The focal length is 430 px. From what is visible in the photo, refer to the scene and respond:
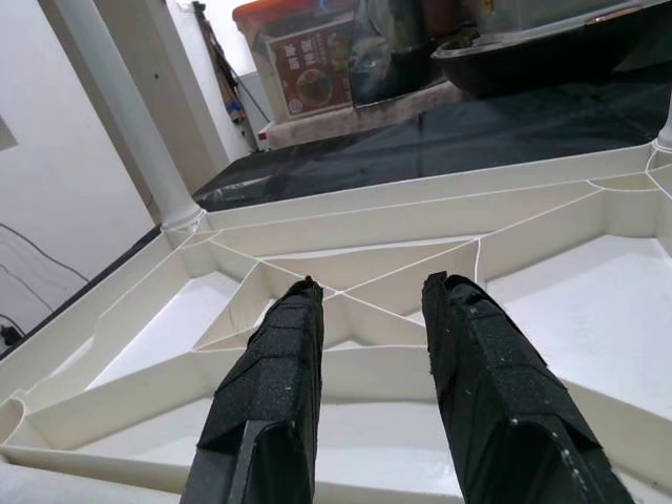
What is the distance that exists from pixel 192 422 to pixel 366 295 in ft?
0.419

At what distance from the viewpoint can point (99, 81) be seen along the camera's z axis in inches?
17.09

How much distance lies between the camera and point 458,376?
0.262ft

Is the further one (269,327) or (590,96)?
(590,96)

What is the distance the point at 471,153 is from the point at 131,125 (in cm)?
41.3

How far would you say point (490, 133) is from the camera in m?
0.622

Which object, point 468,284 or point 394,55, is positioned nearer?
point 468,284

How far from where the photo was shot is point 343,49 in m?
1.078

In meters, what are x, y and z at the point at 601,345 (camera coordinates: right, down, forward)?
(0.133, 0.050, 0.222)

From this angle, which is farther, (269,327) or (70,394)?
(70,394)

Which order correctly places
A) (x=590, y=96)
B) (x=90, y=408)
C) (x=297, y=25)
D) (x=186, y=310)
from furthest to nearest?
(x=297, y=25) > (x=590, y=96) > (x=186, y=310) > (x=90, y=408)

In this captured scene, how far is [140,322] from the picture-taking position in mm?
377

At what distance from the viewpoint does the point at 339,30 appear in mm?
1058

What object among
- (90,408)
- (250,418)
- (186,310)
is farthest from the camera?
(186,310)

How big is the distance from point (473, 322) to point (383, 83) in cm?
110.1

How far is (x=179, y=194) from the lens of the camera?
495 millimetres

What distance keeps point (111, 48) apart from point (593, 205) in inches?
17.96

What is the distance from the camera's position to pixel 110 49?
42.8 cm

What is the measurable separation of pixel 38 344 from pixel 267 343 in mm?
360

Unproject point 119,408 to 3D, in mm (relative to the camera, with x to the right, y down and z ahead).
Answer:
(-130, 95, 255)

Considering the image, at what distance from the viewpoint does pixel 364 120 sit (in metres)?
1.123

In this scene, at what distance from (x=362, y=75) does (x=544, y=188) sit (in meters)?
0.852

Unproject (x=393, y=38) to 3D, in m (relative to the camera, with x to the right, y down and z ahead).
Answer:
(0.132, -0.517, 1.070)
